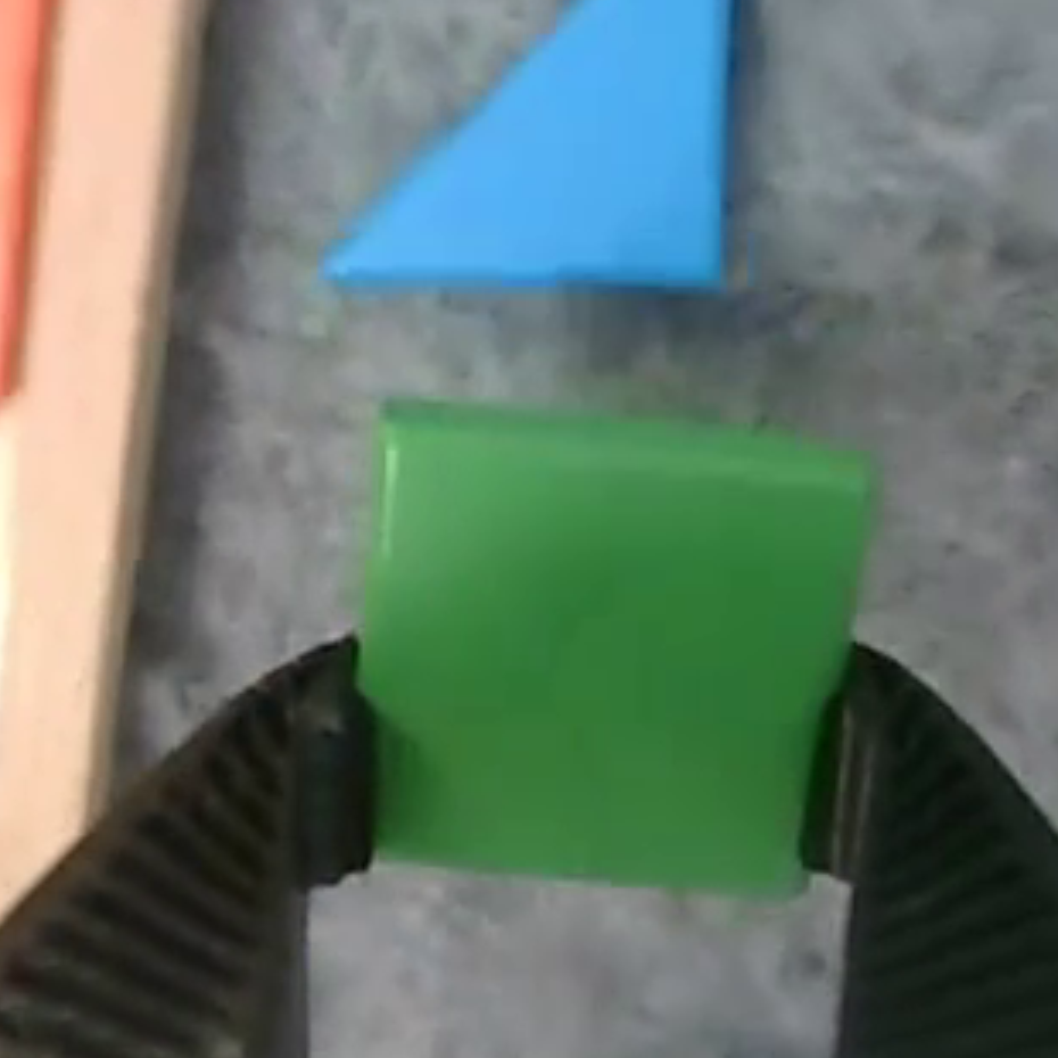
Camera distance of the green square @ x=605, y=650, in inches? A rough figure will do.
Roughly 5 in.
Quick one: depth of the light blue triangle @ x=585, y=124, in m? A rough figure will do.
0.13 m, roughly.
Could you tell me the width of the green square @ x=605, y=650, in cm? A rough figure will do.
I'd estimate 4 cm.
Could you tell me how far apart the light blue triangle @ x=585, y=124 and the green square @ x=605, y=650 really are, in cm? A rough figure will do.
Somewhere around 4 cm.
